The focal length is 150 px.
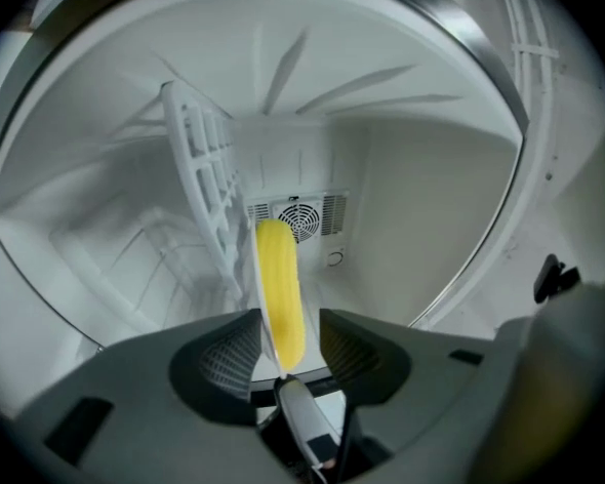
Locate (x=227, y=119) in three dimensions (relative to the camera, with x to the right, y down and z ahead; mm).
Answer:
(-80, -131, 127)

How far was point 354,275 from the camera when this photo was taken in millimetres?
369

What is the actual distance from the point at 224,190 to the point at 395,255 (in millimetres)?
258

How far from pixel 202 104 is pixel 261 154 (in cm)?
14.5

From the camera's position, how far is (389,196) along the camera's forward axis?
223 mm

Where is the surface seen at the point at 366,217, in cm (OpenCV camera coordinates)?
(12.6, -4.7, 29.1)

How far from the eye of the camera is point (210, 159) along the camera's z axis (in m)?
0.080

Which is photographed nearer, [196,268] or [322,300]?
[196,268]

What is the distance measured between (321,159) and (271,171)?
0.267ft

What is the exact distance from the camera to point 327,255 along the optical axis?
0.364 meters

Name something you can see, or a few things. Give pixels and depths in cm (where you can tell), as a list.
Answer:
- round fan vent (299, 218): 27.3 cm
- wire shelf (199, 167)

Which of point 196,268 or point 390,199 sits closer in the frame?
point 390,199

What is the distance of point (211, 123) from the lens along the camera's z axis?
0.271 feet

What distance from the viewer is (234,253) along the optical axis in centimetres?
12.2

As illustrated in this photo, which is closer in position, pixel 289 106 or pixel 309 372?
pixel 289 106

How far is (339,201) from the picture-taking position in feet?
0.923

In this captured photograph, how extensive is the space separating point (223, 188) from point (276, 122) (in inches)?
5.27

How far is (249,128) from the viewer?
16.9 cm
